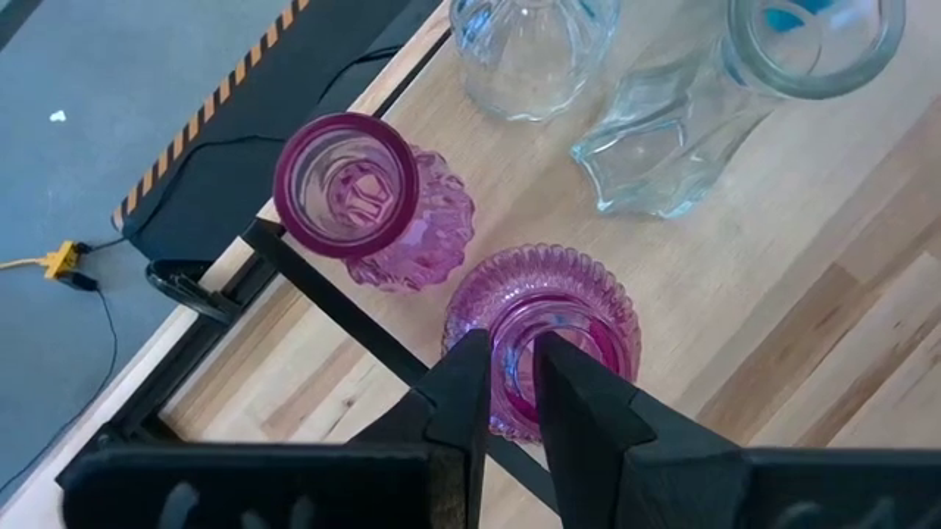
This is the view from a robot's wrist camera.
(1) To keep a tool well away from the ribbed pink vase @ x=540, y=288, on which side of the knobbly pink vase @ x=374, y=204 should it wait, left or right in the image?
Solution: Left
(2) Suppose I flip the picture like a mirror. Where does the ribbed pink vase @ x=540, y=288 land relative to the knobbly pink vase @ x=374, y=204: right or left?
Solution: Left
